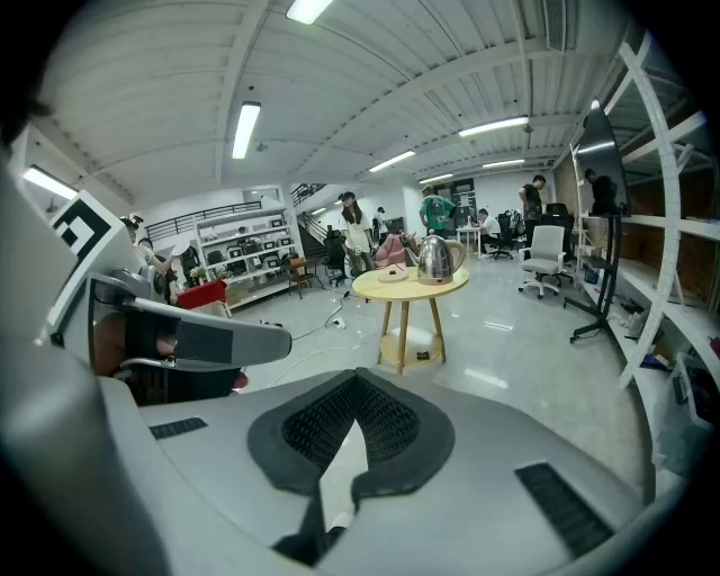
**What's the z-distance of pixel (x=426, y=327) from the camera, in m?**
1.60m

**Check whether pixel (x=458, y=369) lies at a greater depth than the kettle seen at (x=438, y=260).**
Yep

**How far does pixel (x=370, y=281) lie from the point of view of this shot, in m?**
0.89m

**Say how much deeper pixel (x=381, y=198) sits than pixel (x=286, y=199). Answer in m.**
1.66m

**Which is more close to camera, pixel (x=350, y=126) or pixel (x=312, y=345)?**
Pixel (x=312, y=345)

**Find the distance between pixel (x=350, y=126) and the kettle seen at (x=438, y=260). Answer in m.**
3.05m

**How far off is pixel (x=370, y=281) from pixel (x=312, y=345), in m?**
1.10m

